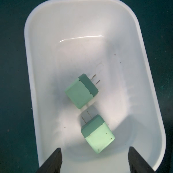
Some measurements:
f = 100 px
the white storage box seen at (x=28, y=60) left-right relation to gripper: left
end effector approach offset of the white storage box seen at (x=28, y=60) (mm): 62
